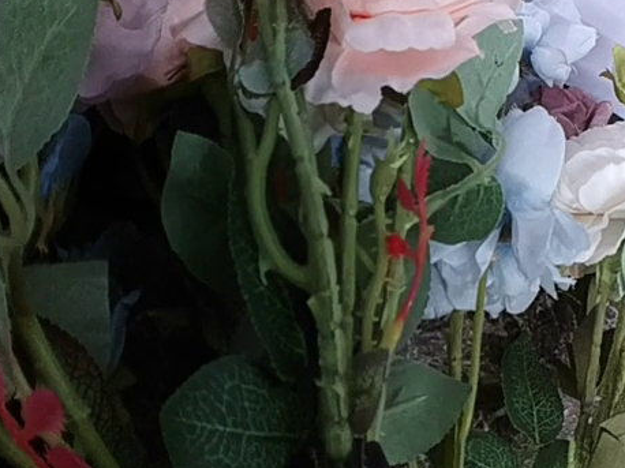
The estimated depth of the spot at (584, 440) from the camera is 14.4 cm.
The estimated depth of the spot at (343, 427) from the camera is 8.4 cm.
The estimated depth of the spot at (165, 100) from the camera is 10.5 cm.
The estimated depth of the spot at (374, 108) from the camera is 10.4 cm.
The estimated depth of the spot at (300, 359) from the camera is 9.1 cm.
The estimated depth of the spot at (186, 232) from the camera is 9.8 cm.
